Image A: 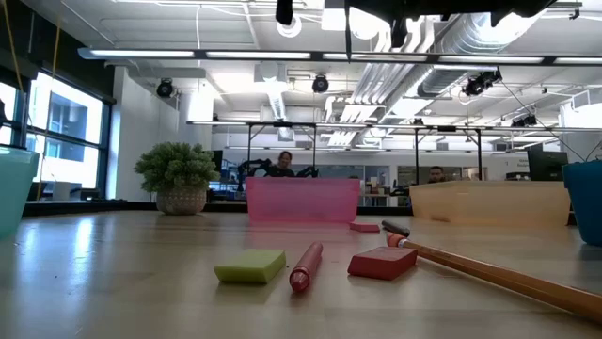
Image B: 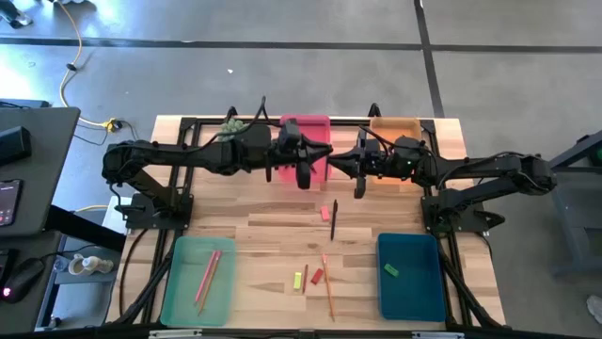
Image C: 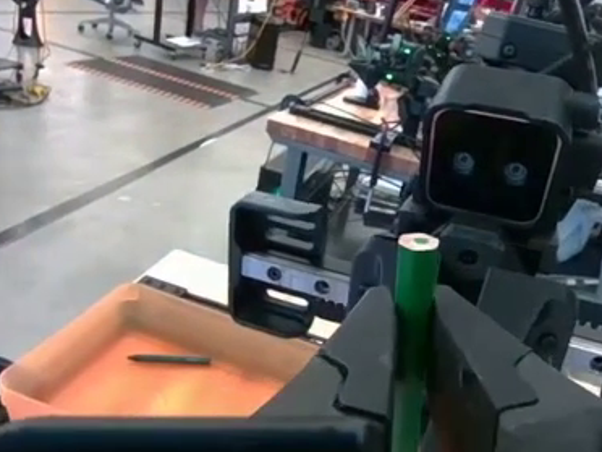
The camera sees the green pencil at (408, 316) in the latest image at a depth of 0.096 metres.
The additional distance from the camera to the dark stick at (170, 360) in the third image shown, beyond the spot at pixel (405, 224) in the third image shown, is 0.392 metres.
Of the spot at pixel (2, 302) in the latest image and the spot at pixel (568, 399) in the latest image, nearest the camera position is the spot at pixel (568, 399) in the latest image.
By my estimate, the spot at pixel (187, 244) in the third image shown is 2.590 metres from the camera.
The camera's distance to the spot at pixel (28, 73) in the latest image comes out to 3.916 metres.
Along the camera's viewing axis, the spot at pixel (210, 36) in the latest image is 5.400 metres out.
